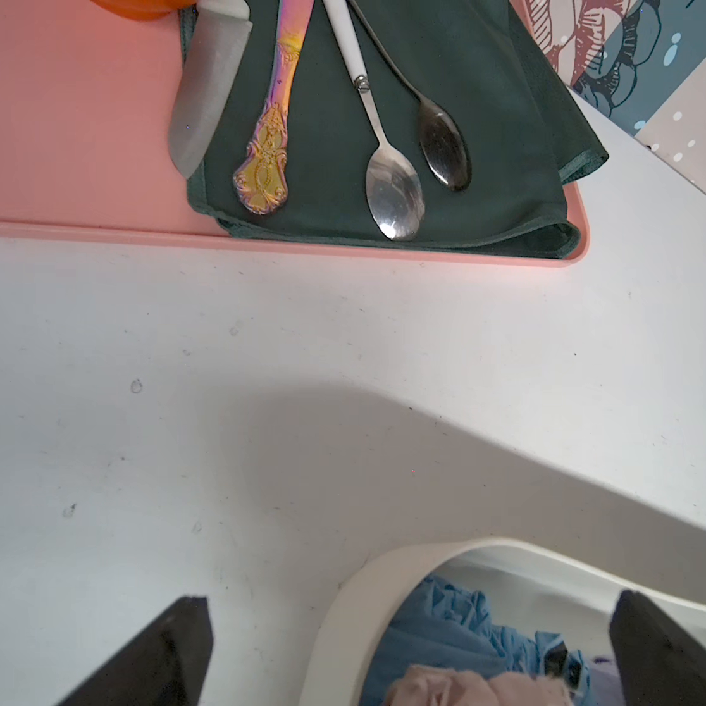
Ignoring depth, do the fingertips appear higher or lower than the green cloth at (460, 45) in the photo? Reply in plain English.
The fingertips are lower in the photo.
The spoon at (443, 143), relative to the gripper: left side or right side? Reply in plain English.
The side of the gripper that the spoon at (443, 143) is on is the right.
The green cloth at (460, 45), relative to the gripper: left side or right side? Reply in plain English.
The side of the gripper that the green cloth at (460, 45) is on is the right.
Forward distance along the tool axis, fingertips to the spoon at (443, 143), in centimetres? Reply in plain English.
The forward offset of the spoon at (443, 143) from the gripper's fingertips along the gripper's axis is 24.2 centimetres.
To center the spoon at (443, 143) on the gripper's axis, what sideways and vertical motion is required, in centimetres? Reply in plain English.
The sideways and vertical offset from the gripper's axis to the spoon at (443, 143) is 1.9 centimetres right and 8.7 centimetres up.
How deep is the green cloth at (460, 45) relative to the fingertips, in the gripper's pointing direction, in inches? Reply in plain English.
Looking down the gripper's axis, the fingertips are behind the green cloth at (460, 45) by 11.8 inches.
